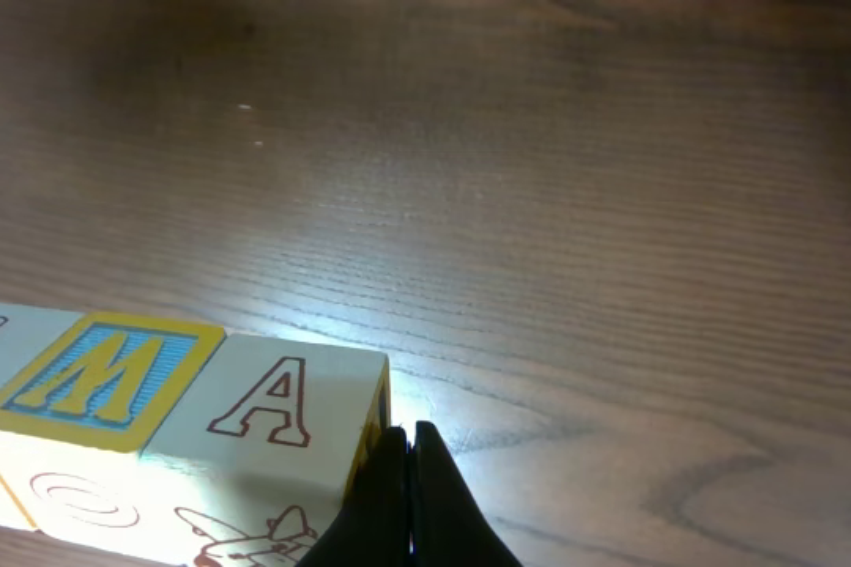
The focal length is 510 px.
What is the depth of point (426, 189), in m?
0.24
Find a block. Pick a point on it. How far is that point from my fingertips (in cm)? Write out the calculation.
Where the fingertips would meet: pixel (394, 469), depth: about 9.5 cm
Block: pixel (62, 430), depth: about 8.4 cm
Ahead = object depth - fingertip depth = 8.4 - 9.5 = -1.1 cm
Right of the fingertips: about -5.5 cm
Down from the fingertips: about -1.0 cm
Distance = sqrt(ahead^2 + right^2 + down^2) = sqrt((-1.1)^2 + (-5.5)^2 + (-1.0)^2) = 5.7 cm
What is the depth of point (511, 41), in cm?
22.3
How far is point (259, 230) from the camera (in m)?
0.25
